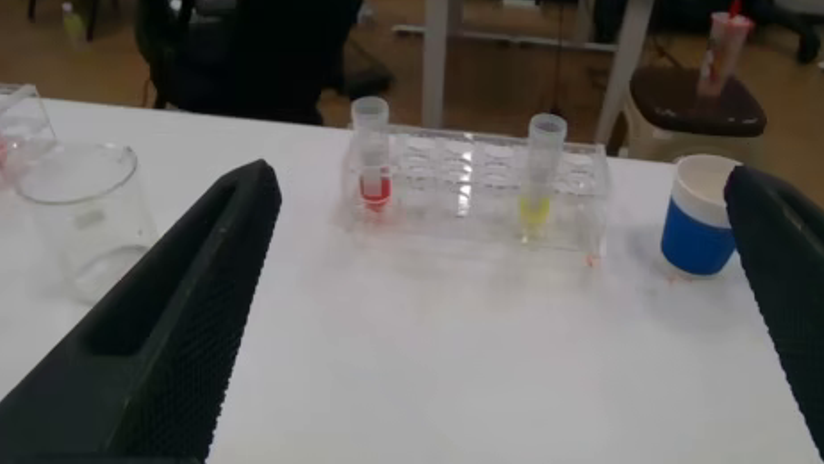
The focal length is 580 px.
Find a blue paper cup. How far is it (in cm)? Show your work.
Location: (700, 234)
Edges: (697, 273), (701, 156)
Apparent span = sqrt((701 - 697)**2 + (273 - 156)**2) = 117 px
True span ~ 10.4 cm
Depth = focal length * true span / apparent span = 580 * 10.4 / 117 = 51.6 cm
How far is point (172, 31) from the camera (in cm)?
116.9
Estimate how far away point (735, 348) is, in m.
0.458
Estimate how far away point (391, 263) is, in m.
0.513
